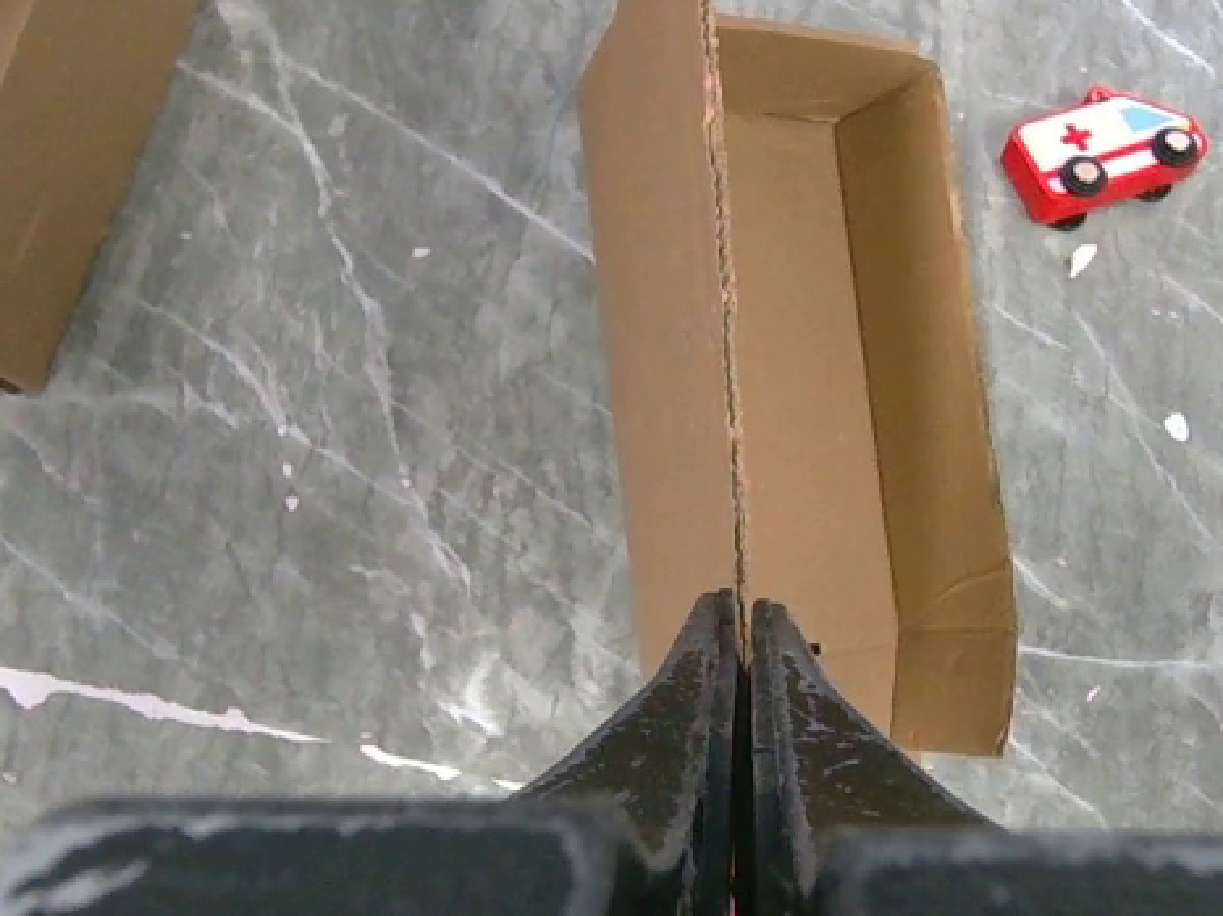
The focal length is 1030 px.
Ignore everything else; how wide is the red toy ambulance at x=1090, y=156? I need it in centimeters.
3.8 cm
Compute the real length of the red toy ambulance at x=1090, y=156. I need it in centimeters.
6.8 cm
